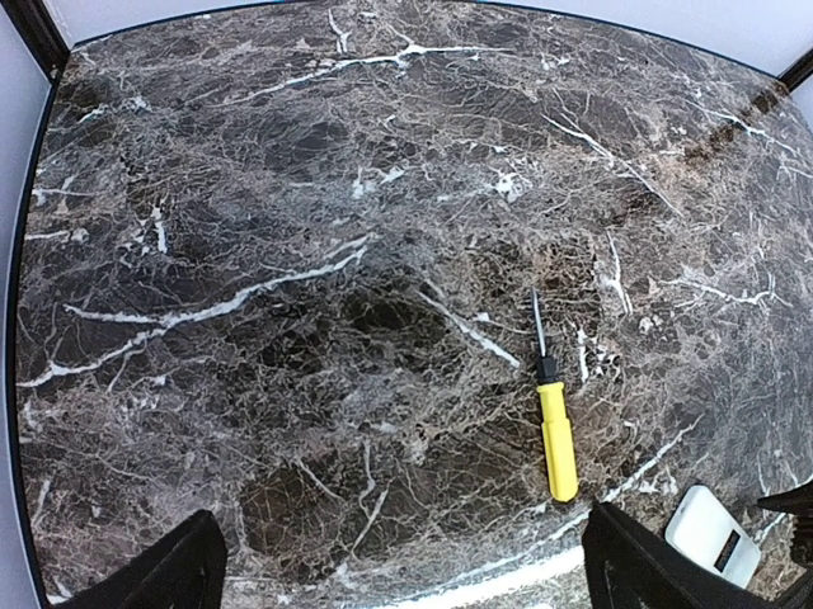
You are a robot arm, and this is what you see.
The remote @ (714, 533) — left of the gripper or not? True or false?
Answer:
false
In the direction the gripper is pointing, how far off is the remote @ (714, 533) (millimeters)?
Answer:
98 mm
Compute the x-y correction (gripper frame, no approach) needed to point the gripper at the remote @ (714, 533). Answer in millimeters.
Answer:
right 258 mm and down 187 mm
